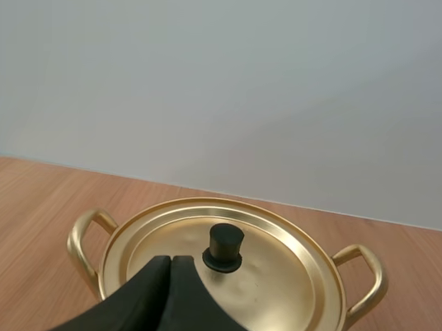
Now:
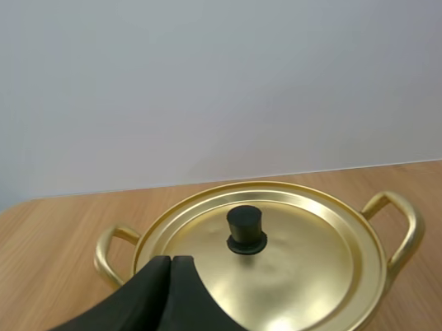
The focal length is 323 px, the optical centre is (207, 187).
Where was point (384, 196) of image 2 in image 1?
[357, 249]
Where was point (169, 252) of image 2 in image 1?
[146, 249]
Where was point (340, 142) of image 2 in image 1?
[324, 185]
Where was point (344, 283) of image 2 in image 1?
[303, 322]
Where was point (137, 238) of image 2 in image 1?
[114, 227]
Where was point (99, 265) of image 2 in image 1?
[72, 246]
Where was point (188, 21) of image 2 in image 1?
[217, 31]
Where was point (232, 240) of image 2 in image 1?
[208, 253]
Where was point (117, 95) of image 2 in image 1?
[126, 79]
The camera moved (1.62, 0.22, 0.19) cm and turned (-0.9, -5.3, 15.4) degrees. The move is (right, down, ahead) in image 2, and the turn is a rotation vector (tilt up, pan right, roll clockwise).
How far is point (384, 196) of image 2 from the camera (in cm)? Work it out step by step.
Match in image 1: (357, 249)
Lens distortion: small
Corrected for the turn = (357, 249) rotated by (0.9, 5.3, -15.4) degrees = (406, 199)
Disparity in x = 406 − 384 = 22 px
Pixels from centre = 406 − 207 = 199 px
Depth = (focal length × move right − pixels from centre × move ahead) / disparity = (323 × 1.62 − 199 × 0.19) / 22 = (523.26 − 37.81) / 22 = 485.45 / 22 = 22.1 cm
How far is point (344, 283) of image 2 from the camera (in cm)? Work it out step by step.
Match in image 1: (303, 322)
Lens distortion: small
Corrected for the turn = (303, 322) rotated by (0.9, 5.3, -15.4) degrees = (369, 286)
Disparity in x = 369 − 344 = 25 px
Pixels from centre = 369 − 207 = 162 px
Depth = (focal length × move right − pixels from centre × move ahead) / disparity = (323 × 1.62 − 162 × 0.19) / 25 = (523.26 − 30.78) / 25 = 492.48 / 25 = 19.7 cm
